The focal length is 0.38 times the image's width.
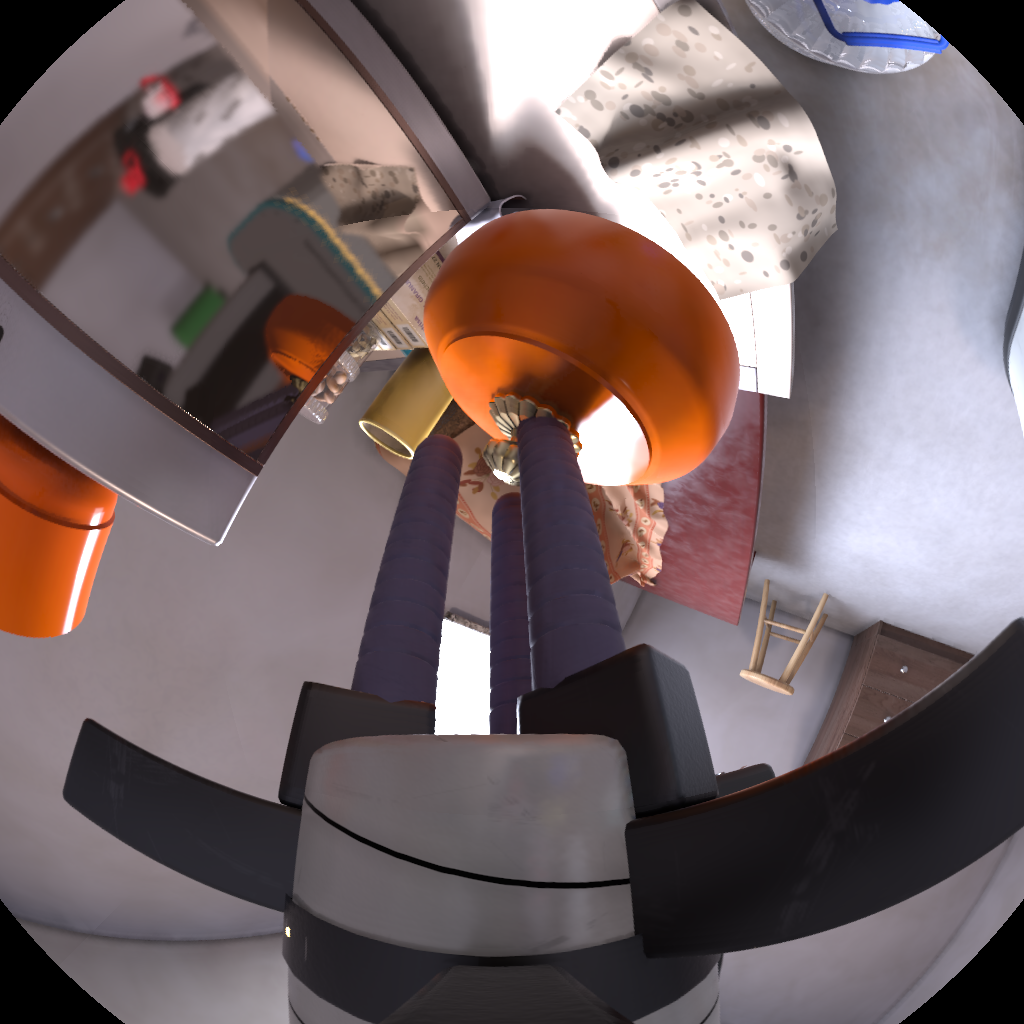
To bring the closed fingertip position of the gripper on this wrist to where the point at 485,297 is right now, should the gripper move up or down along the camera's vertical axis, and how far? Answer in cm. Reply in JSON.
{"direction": "up", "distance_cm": 3.7}

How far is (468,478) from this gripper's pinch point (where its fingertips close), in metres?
0.486

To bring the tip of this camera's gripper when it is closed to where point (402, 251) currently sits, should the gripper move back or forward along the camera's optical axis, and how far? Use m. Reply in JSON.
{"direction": "forward", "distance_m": 0.026}

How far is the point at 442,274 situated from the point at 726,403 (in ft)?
0.307

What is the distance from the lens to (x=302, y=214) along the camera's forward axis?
118mm

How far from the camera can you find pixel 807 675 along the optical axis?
4.959 feet

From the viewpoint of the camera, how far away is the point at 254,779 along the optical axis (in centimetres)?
65.0

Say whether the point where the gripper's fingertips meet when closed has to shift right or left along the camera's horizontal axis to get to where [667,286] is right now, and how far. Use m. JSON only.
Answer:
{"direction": "right", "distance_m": 0.043}

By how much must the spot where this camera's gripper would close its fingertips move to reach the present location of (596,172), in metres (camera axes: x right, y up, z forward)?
(0.053, 0.172, 0.016)

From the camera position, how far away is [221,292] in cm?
10.8

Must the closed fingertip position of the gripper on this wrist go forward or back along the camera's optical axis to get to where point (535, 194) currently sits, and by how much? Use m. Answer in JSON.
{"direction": "forward", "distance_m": 0.049}

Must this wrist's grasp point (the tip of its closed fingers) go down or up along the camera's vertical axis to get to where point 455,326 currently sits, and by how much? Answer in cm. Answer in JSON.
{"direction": "up", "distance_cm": 3.5}

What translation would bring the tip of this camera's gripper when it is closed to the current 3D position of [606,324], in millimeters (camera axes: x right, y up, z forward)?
(27, 25, -57)

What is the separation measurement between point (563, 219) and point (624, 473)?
85mm

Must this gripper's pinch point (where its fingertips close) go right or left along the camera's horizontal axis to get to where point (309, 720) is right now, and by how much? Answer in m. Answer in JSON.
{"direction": "left", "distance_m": 0.029}

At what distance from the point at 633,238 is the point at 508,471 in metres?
0.078

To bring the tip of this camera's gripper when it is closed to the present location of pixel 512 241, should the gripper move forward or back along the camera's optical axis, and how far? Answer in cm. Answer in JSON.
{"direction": "back", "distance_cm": 5.6}

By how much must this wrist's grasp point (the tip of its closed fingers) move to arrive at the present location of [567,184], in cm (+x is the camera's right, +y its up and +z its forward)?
(3.8, 17.7, 3.3)

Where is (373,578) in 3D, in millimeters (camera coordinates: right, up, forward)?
(-311, -149, 822)

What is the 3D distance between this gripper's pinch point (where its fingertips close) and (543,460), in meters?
0.044
